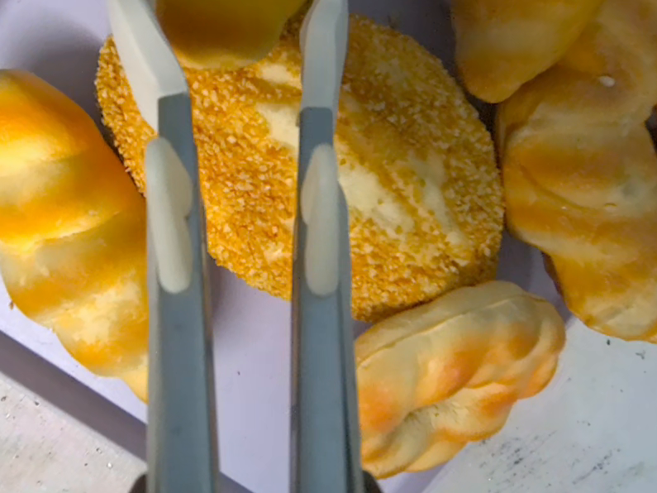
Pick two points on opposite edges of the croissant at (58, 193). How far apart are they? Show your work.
Real size ≈ 10.3 cm
Edge pixels: (21, 71), (115, 377)
Size in pixels = sqrt((115 - 21)^2 + (377 - 71)^2) = 320 px
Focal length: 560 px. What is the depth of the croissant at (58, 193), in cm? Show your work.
Distance from the camera = focal length * real size / size in pixels = 560 * 10.3 / 320 = 18.0 cm
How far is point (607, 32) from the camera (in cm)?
19.7
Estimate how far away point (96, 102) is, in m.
0.215
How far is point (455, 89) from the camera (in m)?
0.195
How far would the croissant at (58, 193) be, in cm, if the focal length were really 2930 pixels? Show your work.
Distance from the camera = focal length * real size / size in pixels = 2930 * 10.3 / 320 = 94.3 cm
